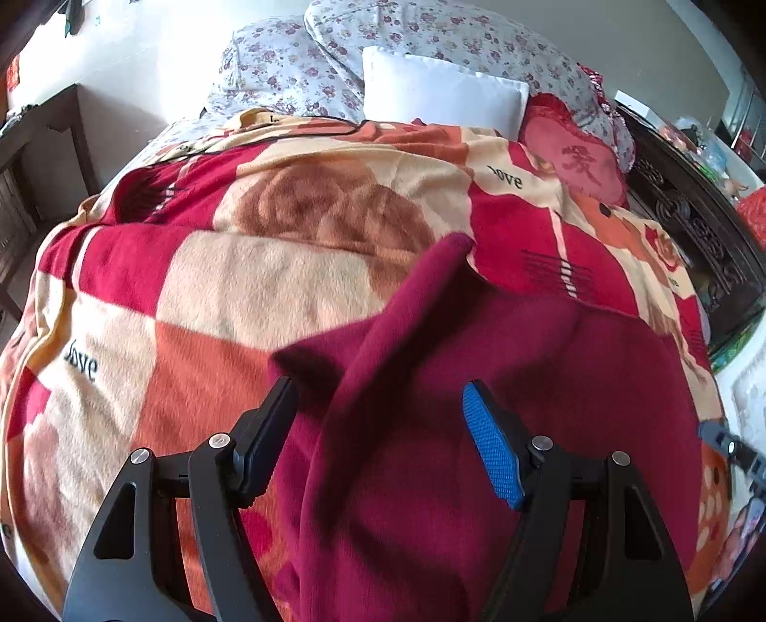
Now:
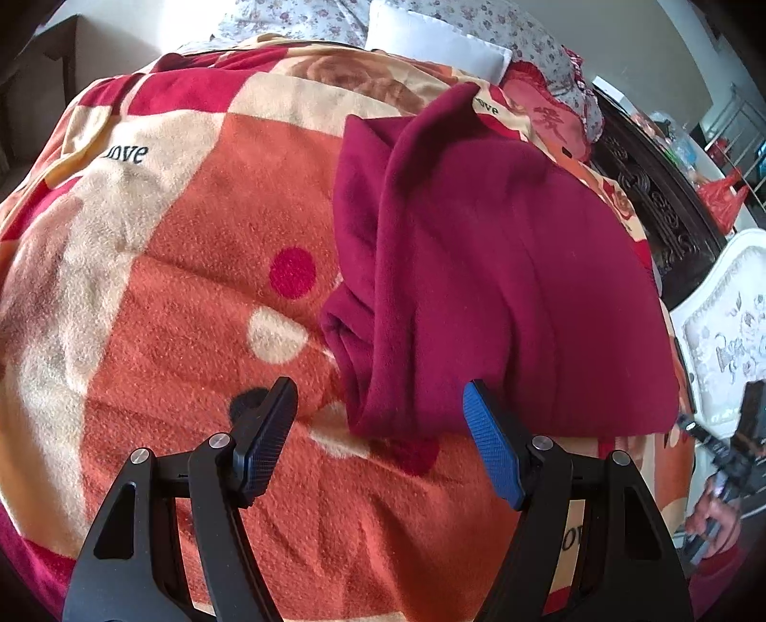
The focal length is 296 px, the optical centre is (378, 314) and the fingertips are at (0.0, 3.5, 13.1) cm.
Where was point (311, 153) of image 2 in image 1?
[251, 382]
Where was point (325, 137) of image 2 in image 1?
[264, 357]
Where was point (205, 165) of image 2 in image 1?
[149, 398]
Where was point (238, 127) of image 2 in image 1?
[170, 344]
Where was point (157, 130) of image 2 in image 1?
[101, 335]
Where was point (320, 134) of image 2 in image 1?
[257, 352]
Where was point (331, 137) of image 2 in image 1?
[271, 357]
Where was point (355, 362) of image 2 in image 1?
out of view
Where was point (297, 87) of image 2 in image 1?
[226, 269]
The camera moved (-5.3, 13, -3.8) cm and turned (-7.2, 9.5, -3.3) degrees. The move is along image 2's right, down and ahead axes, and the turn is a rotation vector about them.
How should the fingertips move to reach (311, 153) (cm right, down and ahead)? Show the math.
Same point in image 1: (251, 382)
Lens distortion: too large to triangulate
Estimated depth ≈ 18.4 cm
Right of the camera ≈ -4.8 cm
Down from the camera ≈ -11.4 cm
Offset = (right, down, depth) - fingertips = (-4.8, -11.4, 18.4) - (0.0, 3.5, 13.1) = (-4.8, -14.9, 5.3) cm
If I closed now, would that point be between the fingertips? no
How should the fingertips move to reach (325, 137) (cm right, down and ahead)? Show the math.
Same point in image 1: (264, 357)
Lens distortion: too large to triangulate
Estimated depth ≈ 18.6 cm
Right of the camera ≈ -3.9 cm
Down from the camera ≈ -12.9 cm
Offset = (right, down, depth) - fingertips = (-3.9, -12.9, 18.6) - (0.0, 3.5, 13.1) = (-3.9, -16.4, 5.5) cm
If I closed now, would that point be between the fingertips? no
